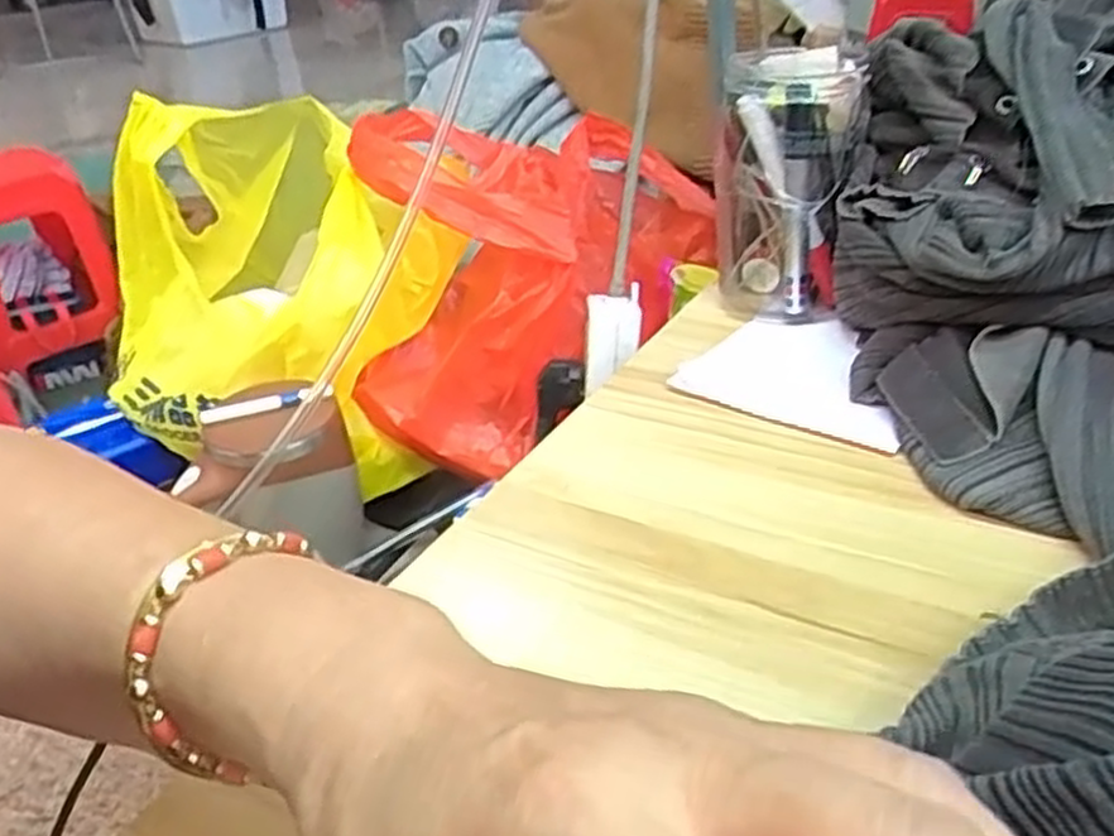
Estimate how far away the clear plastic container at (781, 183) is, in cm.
58.4
